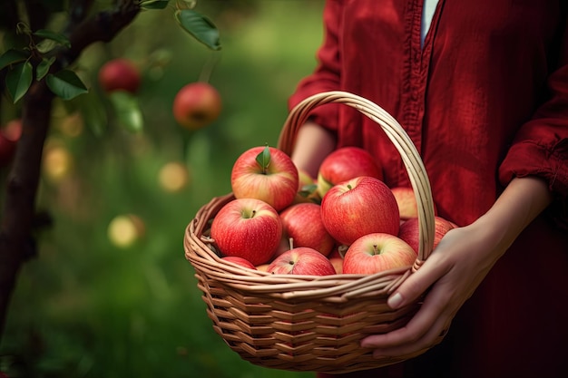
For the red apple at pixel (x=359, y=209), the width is 85 millimetres.
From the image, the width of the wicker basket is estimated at 276 millimetres.
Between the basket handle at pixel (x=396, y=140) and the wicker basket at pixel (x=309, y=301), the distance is 187 millimetres.
